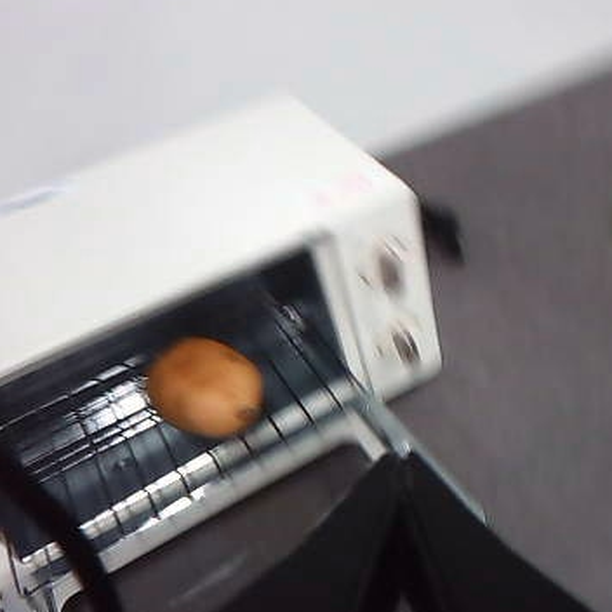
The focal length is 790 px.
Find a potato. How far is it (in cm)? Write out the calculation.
Location: (206, 388)
Edge pixels: (167, 349), (245, 428)
Span in the image = sqrt((245 - 167)**2 + (428 - 349)**2) = 111 px
Real span ~ 7.5 cm
Distance = focal length * real span / span in the image = 790 * 7.5 / 111 = 53.4 cm
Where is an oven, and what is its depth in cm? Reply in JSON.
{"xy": [176, 247], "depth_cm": 50.9}
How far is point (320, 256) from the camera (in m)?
0.52
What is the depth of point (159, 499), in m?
0.57
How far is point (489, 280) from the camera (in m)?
0.75
